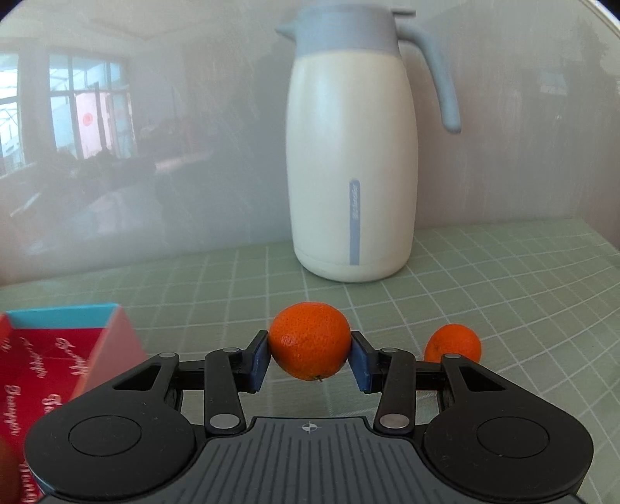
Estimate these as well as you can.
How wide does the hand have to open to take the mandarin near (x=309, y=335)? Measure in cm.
approx. 3.7 centimeters
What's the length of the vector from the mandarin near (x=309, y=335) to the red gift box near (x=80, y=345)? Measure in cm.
approx. 21.2 centimeters
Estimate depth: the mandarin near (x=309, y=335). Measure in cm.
approx. 11.9 centimeters
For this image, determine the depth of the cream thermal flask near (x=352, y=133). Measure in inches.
approx. 8.3 inches
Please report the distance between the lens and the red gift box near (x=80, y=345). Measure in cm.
approx. 18.6 centimeters
